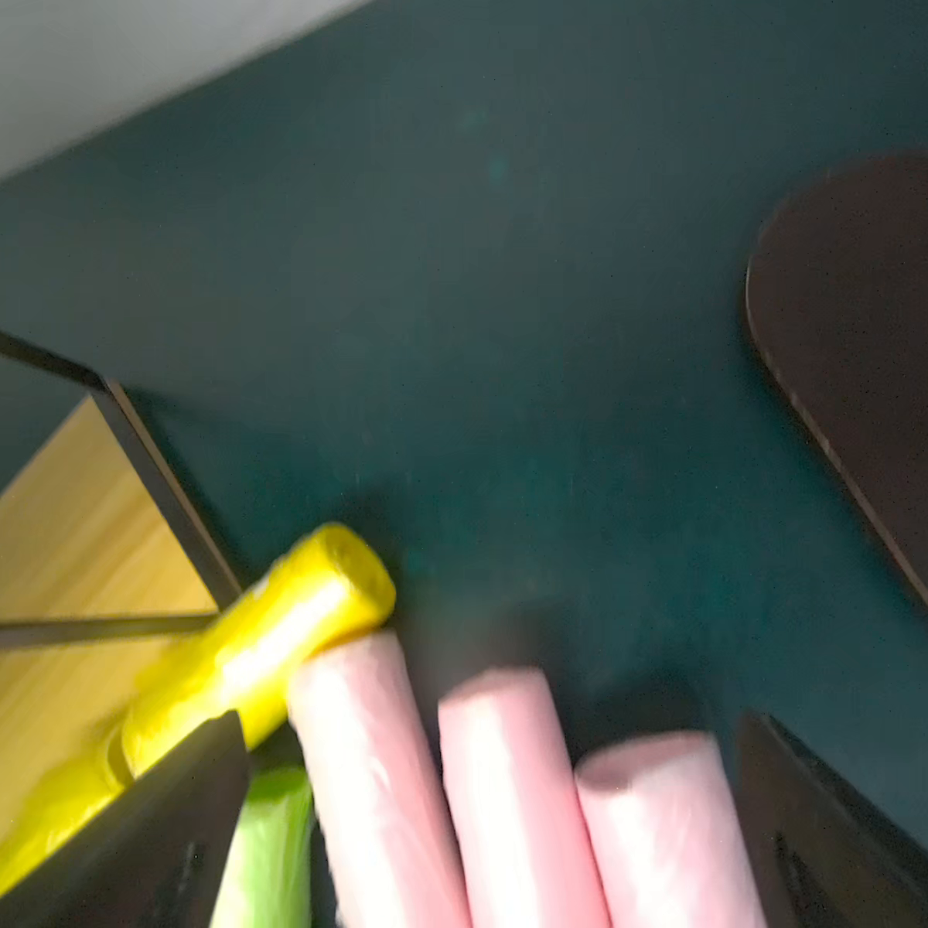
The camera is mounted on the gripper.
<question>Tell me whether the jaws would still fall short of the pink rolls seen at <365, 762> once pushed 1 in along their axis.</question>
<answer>Yes</answer>
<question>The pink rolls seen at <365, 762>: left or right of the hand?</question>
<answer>Left</answer>
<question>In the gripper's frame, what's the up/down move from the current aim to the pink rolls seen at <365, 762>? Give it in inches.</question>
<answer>Down 5.0 in</answer>
